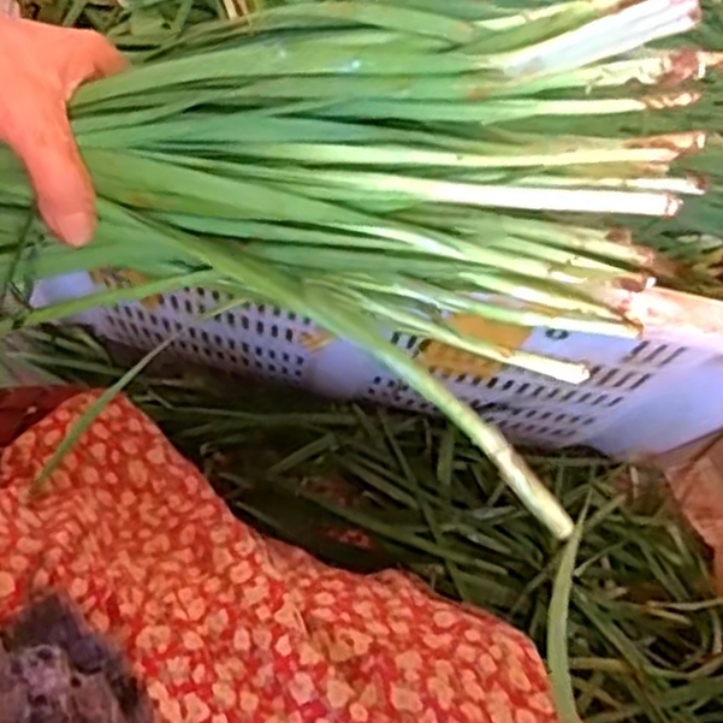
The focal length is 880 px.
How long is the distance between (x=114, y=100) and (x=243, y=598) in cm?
23.0

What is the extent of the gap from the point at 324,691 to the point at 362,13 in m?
0.266

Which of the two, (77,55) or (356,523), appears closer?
(77,55)

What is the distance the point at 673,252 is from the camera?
1.982ft

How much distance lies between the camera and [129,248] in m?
0.365

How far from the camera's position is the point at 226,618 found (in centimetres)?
40.3

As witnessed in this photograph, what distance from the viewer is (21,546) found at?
1.223 feet

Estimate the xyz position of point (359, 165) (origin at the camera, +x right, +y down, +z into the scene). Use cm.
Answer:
(-0.1, -7.3, 32.5)

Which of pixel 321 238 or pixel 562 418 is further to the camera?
pixel 562 418

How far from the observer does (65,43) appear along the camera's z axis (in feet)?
1.133

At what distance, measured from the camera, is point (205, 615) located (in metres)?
0.407

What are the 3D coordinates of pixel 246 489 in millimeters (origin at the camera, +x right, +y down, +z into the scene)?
(-101, 108, 756)

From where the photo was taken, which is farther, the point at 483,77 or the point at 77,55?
the point at 77,55

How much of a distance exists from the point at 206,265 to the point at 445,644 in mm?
199

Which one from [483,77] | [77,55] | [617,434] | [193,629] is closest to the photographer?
[483,77]

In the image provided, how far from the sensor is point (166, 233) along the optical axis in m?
0.360

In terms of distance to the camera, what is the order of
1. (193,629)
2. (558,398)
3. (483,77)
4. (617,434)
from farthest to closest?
1. (617,434)
2. (558,398)
3. (193,629)
4. (483,77)

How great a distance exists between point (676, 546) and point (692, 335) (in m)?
0.366

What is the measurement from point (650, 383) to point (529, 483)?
31.1 centimetres

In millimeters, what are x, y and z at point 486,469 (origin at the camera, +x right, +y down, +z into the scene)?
(109, 95, 817)

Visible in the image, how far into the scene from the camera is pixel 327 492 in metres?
0.774

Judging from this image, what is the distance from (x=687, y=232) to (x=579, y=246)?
0.285 metres

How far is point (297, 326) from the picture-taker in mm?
636
